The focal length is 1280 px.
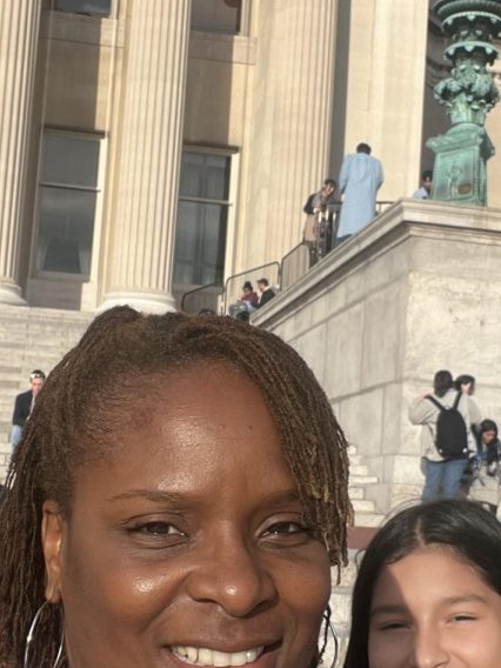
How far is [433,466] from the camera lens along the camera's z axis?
11.2m

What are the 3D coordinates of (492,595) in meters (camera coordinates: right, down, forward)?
(0.52, 0.56, 2.74)

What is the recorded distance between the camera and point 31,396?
14915 millimetres

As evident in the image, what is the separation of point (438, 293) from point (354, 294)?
2.23 m

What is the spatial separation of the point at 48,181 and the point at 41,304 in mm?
2849

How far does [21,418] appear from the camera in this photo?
14.1 metres

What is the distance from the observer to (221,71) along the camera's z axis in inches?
1167

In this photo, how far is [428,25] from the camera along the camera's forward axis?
103ft

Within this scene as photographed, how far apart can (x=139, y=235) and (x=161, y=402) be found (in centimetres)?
2346

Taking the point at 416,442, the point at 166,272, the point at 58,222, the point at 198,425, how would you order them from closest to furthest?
1. the point at 198,425
2. the point at 416,442
3. the point at 166,272
4. the point at 58,222

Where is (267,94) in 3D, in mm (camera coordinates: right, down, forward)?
(367, -5079, 27321)

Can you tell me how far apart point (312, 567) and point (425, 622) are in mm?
1378

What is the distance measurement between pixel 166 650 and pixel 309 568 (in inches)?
7.8

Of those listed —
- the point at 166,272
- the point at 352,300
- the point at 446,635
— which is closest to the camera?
the point at 446,635

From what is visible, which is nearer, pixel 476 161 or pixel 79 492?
pixel 79 492

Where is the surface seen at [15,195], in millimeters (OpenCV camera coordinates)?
(-4403, -2595, 24324)

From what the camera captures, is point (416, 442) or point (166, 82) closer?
point (416, 442)

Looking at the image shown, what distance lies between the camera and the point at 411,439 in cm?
1266

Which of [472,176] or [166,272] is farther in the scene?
[166,272]

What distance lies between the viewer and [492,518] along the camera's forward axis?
2.90 meters

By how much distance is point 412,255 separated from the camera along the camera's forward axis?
1306 centimetres

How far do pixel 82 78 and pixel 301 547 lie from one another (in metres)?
28.8

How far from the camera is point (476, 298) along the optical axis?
13.0 m
